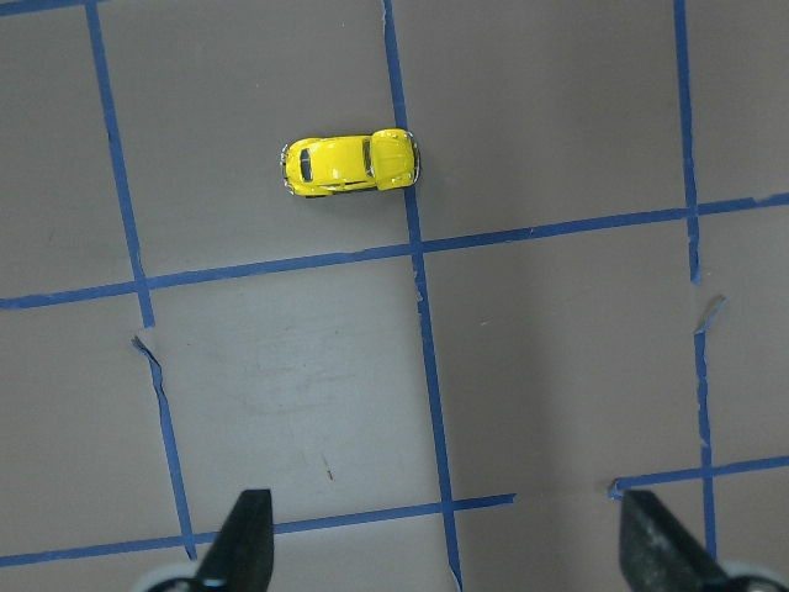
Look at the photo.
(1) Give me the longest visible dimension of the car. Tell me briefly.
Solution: around 112 mm
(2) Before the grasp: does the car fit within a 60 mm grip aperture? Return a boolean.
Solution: true
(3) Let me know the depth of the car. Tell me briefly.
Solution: About 451 mm.
